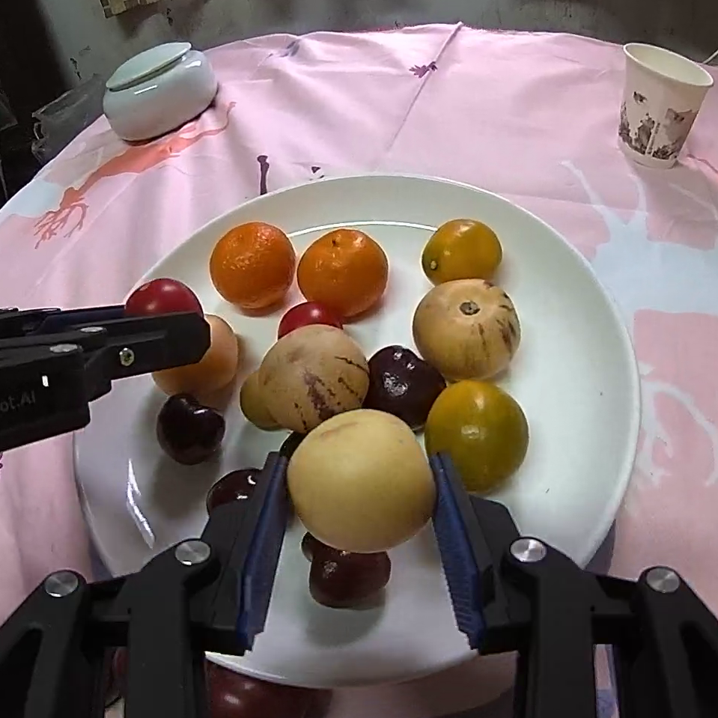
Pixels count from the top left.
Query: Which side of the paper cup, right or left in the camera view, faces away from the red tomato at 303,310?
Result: right
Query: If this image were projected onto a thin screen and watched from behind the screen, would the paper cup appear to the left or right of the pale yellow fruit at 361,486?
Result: left
